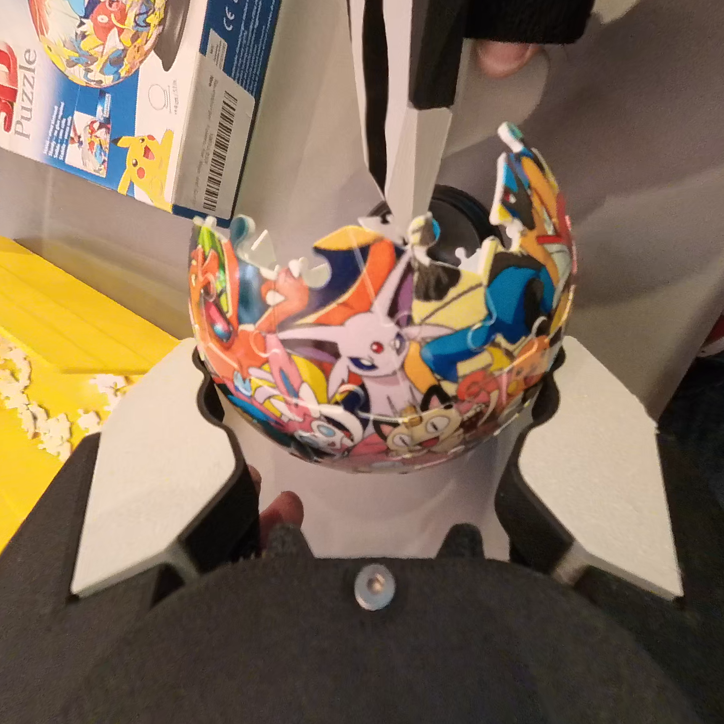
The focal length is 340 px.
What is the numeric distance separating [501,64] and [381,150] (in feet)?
0.20

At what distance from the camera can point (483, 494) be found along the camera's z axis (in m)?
0.20

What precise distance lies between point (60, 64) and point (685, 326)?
37.5cm

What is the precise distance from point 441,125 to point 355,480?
8.05 inches

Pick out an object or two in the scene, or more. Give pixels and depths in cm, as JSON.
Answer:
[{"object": "ball", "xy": [380, 340], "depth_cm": 6.4}]

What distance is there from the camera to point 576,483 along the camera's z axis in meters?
0.07

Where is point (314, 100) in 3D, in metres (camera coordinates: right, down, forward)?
(-0.029, -0.160, 0.203)

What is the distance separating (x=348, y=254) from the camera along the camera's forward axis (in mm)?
60

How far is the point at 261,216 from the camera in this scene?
0.754ft

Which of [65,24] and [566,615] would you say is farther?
[65,24]

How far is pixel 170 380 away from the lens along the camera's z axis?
0.10 meters

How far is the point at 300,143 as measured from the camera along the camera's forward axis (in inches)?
8.30

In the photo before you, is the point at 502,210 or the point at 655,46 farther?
the point at 655,46

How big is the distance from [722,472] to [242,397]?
0.838 feet

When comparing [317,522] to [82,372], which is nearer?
[82,372]

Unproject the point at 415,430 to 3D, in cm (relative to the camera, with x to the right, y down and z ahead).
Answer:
(1.2, 1.5, 7.6)

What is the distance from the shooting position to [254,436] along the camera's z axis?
26.3 cm

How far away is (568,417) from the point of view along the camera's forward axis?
0.08 m
